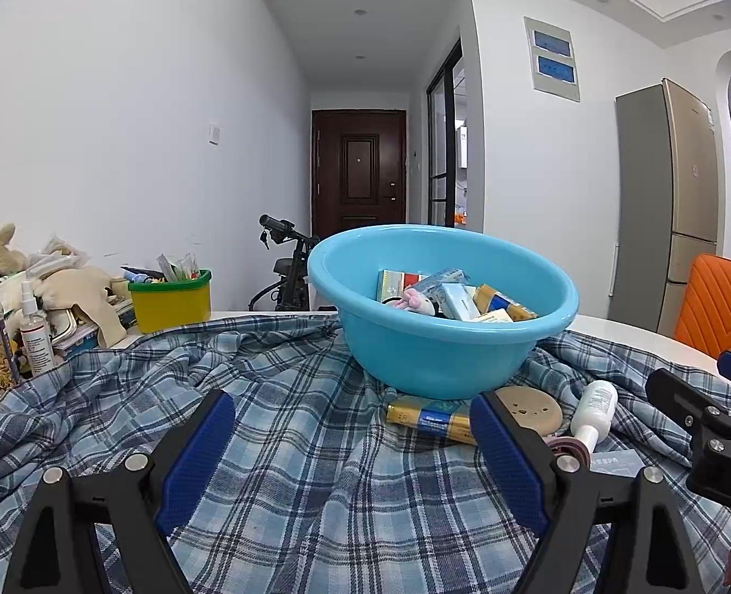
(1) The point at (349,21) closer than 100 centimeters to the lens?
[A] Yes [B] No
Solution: B
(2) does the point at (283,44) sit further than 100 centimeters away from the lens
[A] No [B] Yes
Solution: B
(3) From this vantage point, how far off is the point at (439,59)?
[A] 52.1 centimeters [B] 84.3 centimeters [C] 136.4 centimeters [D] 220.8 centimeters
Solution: D
